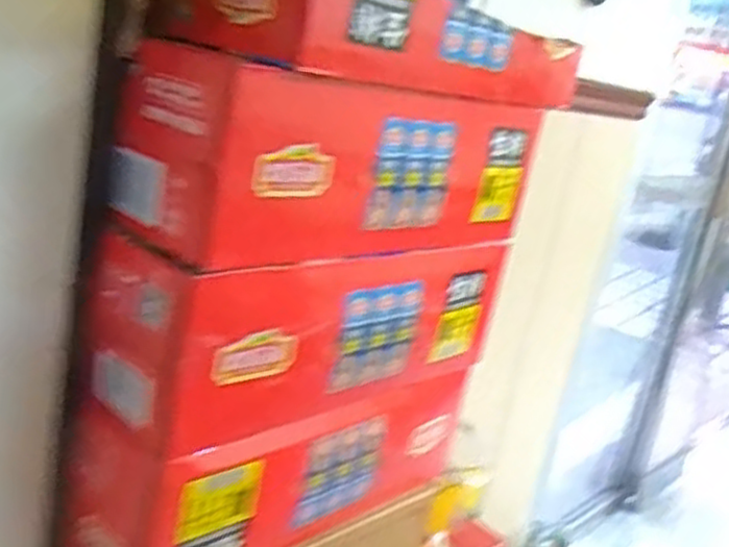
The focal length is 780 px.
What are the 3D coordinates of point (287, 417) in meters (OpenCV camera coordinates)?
(-0.061, 0.113, 0.618)

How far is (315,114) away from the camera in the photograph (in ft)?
1.727

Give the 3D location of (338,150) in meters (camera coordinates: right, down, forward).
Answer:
(-0.019, -0.089, 0.561)

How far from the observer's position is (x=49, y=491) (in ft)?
2.040

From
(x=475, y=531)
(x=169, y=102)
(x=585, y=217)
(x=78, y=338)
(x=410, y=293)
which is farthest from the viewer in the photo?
(x=585, y=217)

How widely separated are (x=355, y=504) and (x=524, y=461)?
1132mm

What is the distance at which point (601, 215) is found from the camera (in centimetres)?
166.0

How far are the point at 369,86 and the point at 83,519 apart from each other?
0.391m

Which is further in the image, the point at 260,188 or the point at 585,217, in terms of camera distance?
the point at 585,217

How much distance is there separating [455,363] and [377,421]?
0.120 metres

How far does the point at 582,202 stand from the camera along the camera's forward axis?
63.86 inches

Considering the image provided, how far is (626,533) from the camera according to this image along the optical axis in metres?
2.565

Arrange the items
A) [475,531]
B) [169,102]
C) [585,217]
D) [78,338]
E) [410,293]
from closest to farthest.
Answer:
[169,102]
[78,338]
[410,293]
[475,531]
[585,217]

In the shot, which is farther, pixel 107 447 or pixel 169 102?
pixel 107 447

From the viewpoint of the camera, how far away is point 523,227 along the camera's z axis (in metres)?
1.598

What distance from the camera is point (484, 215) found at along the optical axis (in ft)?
2.446

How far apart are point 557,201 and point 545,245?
0.311 ft

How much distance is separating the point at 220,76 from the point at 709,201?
227.5cm

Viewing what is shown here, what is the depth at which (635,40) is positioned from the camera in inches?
64.48

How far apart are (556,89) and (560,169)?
0.841 meters

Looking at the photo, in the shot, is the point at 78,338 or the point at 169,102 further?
the point at 78,338

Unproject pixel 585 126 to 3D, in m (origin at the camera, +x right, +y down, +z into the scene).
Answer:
(0.438, -0.292, 1.543)

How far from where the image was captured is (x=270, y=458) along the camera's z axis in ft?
2.037
